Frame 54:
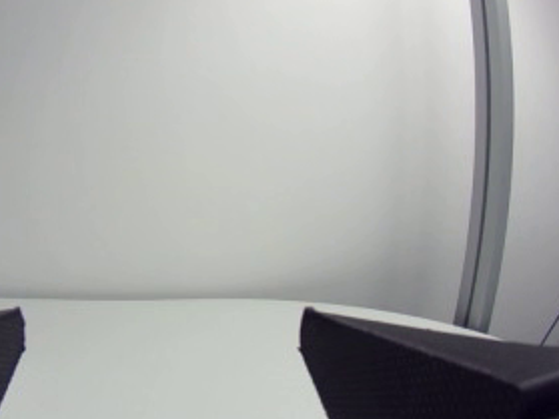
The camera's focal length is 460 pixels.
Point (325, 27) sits 81.1 cm from the camera.
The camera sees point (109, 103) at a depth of 72.2 cm.
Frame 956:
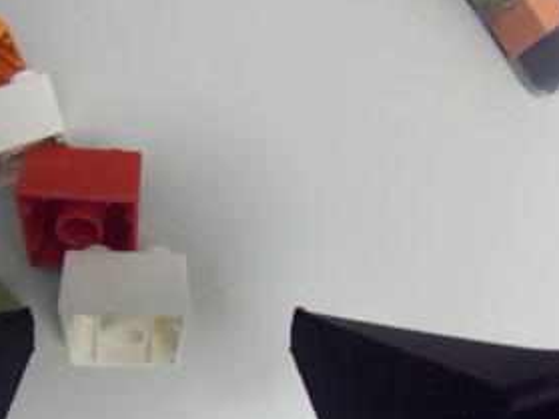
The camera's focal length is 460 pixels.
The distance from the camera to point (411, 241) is 16.9 cm.
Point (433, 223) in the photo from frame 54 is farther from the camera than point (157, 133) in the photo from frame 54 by 19.0 cm.
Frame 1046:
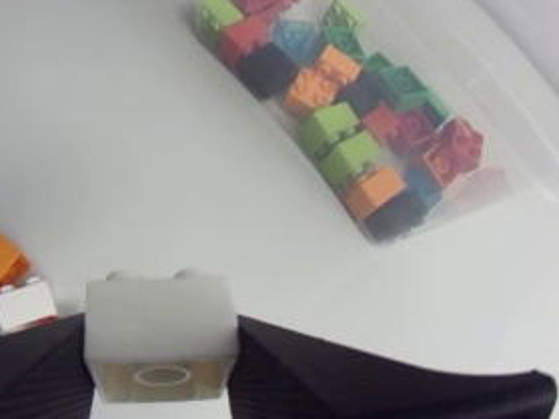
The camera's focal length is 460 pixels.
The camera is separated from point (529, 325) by 35.6 cm.
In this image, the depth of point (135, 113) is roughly 30.5 cm.
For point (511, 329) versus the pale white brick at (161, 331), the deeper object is point (511, 329).
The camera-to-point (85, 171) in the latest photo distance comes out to 27.7 cm.
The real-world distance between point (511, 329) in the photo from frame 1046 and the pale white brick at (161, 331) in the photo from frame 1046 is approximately 35.4 cm.
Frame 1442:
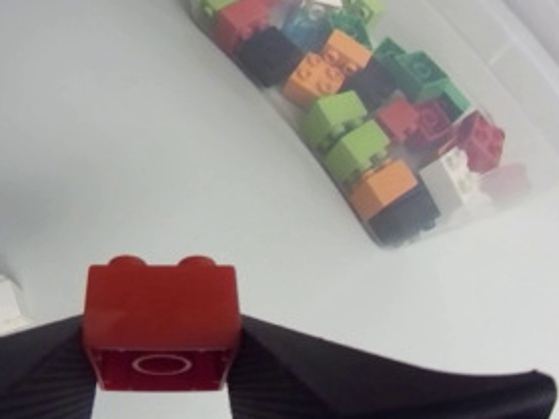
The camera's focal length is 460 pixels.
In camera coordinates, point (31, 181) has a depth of 23.9 cm.
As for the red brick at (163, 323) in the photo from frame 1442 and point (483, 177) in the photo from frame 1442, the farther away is point (483, 177) in the photo from frame 1442.
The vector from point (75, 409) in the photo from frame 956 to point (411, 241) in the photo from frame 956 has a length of 13.2 cm.
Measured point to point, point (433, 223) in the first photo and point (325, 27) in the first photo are 45.7 cm apart.
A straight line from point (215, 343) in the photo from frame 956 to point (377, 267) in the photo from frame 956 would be 6.4 cm long.
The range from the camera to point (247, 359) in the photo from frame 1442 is 8.3 cm.
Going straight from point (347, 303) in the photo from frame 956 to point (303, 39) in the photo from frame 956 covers 10.0 cm.
